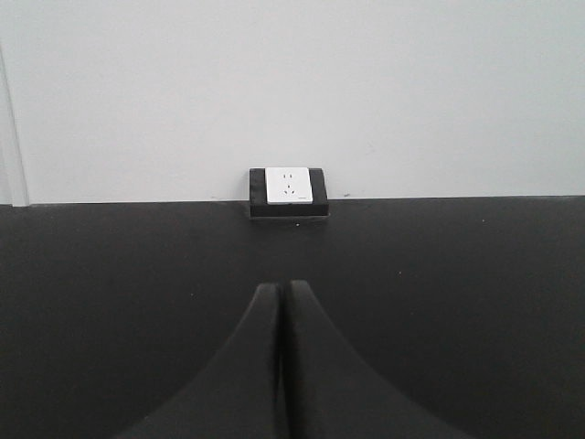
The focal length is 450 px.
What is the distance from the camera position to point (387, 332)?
0.518 m

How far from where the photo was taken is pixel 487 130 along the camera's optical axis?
90.2cm

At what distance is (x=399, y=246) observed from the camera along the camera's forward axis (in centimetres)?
72.2

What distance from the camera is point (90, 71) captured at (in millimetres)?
789

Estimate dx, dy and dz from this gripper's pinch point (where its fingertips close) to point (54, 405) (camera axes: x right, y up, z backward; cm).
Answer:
(-20.9, -15.8, -29.2)

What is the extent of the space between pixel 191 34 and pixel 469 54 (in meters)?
0.505

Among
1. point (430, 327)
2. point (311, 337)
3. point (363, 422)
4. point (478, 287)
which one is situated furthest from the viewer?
point (478, 287)

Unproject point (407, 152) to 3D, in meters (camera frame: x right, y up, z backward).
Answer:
(0.247, 0.094, -0.904)

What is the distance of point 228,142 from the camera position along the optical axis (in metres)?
0.861

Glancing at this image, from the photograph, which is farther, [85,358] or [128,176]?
[128,176]

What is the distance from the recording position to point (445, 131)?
2.935 ft

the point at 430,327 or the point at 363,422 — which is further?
the point at 430,327

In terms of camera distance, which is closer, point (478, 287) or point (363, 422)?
point (363, 422)

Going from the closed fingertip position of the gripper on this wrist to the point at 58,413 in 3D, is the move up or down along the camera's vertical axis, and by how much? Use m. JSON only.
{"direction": "down", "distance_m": 0.161}

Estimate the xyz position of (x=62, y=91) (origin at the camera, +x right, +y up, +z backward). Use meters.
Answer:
(-0.387, 0.189, -0.796)

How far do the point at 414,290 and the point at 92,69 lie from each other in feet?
2.100

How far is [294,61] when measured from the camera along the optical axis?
2.681 feet

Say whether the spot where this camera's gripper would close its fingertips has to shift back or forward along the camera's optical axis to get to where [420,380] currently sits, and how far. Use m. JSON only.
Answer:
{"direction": "forward", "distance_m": 0.327}

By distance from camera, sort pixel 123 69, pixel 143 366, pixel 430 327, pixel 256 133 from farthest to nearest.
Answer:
pixel 256 133
pixel 123 69
pixel 430 327
pixel 143 366

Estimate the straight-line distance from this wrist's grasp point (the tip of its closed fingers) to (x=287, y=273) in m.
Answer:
0.522

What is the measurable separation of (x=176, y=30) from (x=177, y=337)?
526mm

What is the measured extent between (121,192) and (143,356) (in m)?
0.470

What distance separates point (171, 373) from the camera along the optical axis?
1.484 feet

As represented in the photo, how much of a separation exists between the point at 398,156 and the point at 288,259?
364 millimetres

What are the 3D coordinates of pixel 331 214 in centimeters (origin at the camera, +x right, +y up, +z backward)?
(9.0, -2.9, -84.2)

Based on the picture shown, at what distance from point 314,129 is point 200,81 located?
230 mm

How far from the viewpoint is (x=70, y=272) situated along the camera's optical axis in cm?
63.5
